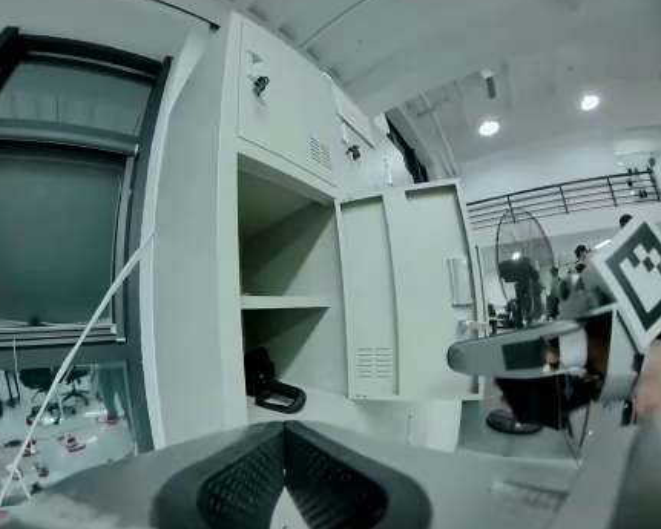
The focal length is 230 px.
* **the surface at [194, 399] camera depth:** 10.5 inches
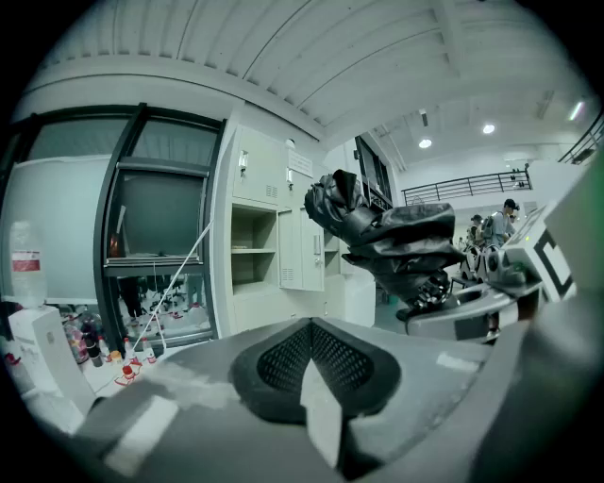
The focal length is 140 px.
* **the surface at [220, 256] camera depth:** 24.0 inches
